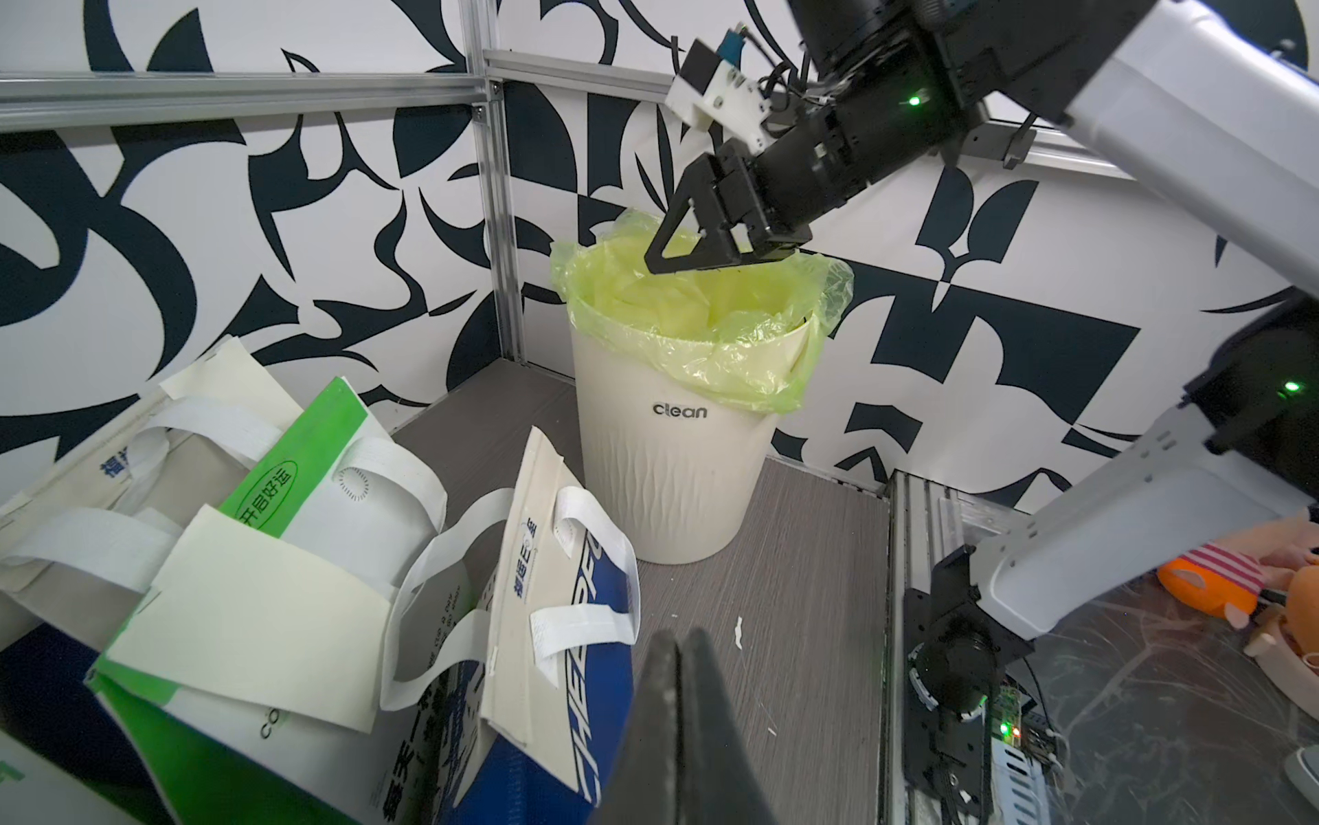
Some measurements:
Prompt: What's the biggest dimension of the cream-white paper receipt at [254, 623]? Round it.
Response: 5 inches

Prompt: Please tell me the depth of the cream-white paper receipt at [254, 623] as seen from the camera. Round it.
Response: 9 inches

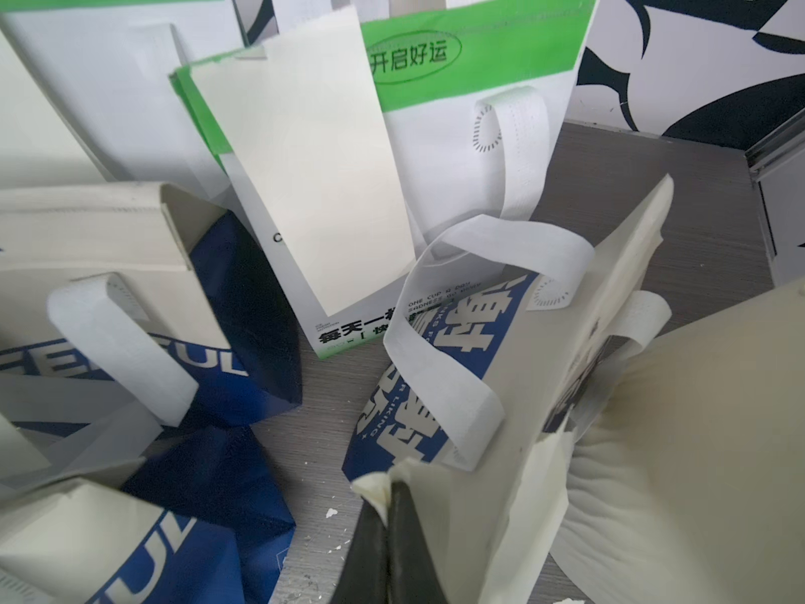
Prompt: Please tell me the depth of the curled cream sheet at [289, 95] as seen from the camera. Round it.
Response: 5 inches

